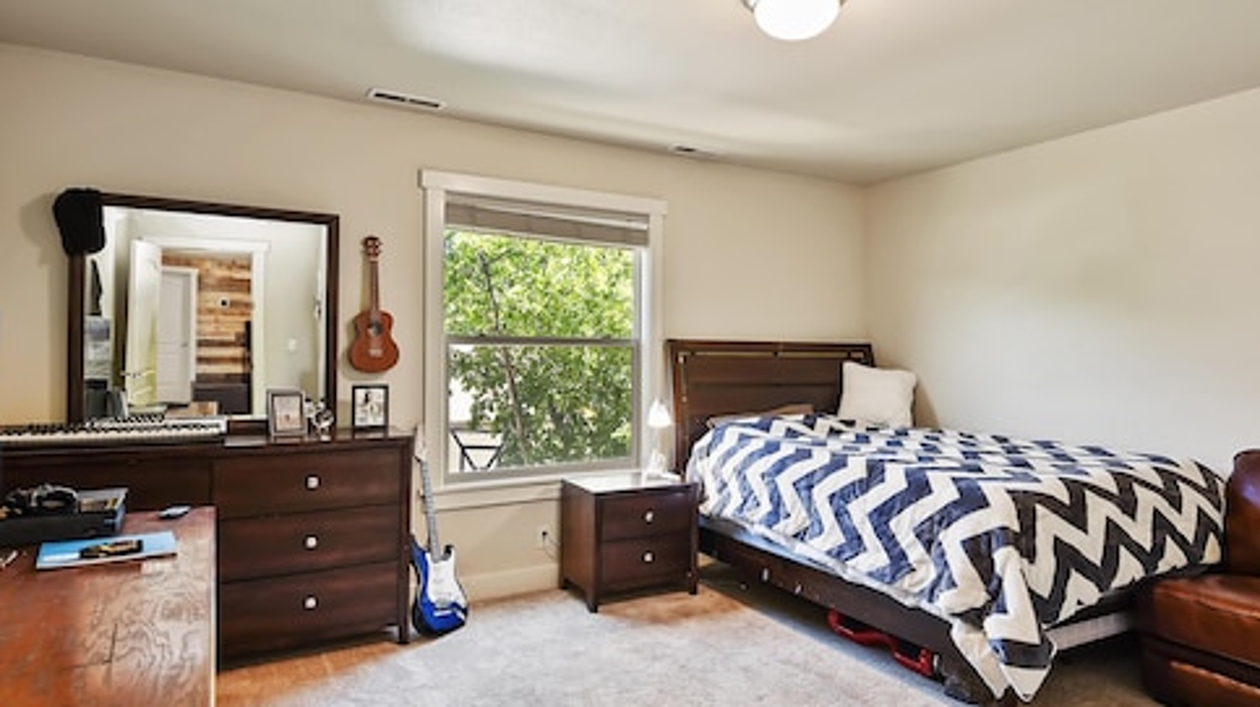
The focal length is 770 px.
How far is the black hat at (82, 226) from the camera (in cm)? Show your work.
Edge pixels: (79, 187), (79, 256)
True span ≈ 26.3 cm
Apparent span = 256 − 187 = 69 px
Distance from the camera = focal length × true span / apparent span = 770 × 26.3 / 69 = 293.5 cm
